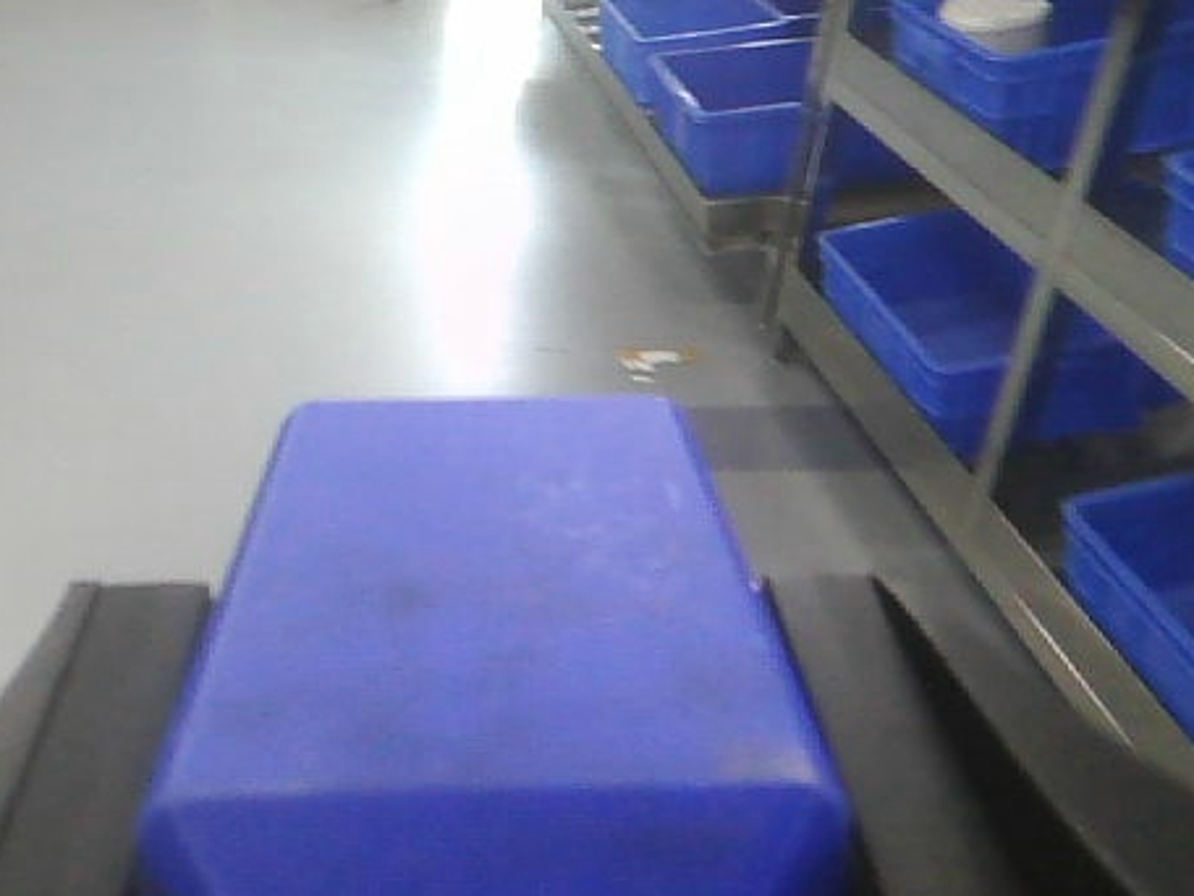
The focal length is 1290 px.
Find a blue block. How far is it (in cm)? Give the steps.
Location: (496, 734)
Edges: (184, 691), (802, 691)
Size in the image = 802 − 184 = 618 px
Actual size ≈ 4.1 cm
Distance = focal length × actual size / size in the image = 1290 × 4.1 / 618 = 8.6 cm
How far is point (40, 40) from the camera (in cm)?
330.9
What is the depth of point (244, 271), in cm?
229.1
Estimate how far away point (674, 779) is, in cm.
7.9
